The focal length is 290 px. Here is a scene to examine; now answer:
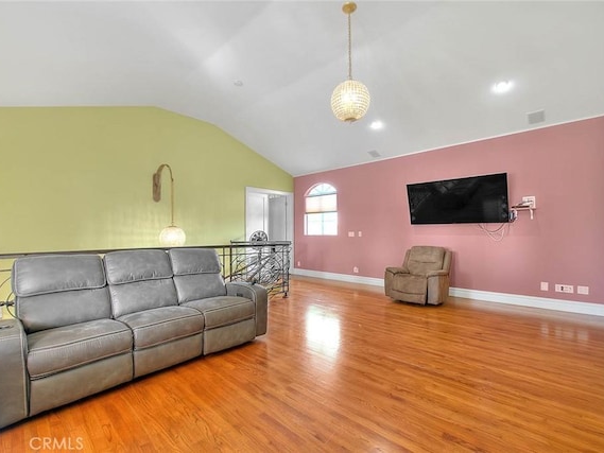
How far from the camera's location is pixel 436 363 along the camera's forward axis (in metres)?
2.65

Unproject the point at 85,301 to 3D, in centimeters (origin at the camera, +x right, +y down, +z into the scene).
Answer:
(-189, 66, 259)

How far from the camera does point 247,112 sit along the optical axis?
5.85 meters

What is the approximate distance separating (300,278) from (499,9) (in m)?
6.13

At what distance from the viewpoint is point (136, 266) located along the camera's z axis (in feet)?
9.79

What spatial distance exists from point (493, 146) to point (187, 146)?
19.2ft

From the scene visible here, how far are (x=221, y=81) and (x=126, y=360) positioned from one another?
421cm

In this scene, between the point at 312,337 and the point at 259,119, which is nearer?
the point at 312,337

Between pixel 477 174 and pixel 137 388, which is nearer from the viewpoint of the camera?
pixel 137 388

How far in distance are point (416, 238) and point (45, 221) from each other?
6.42 meters

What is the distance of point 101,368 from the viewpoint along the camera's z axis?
2.19 metres

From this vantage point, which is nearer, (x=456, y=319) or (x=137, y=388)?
(x=137, y=388)

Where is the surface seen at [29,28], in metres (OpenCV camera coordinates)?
(-2.75, -2.01, 3.00)

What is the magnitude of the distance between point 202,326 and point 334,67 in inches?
150

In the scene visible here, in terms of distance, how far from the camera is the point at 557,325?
3617mm

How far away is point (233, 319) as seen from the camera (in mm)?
2995

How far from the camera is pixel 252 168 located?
7376 millimetres

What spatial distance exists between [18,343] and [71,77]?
373 cm

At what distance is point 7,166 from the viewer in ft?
14.2

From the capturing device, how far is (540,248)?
4429 millimetres

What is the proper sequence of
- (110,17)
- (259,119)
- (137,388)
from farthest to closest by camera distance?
(259,119)
(110,17)
(137,388)

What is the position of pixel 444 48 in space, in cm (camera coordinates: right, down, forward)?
(174, -218, 351)

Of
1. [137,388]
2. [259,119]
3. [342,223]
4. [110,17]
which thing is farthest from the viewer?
[342,223]
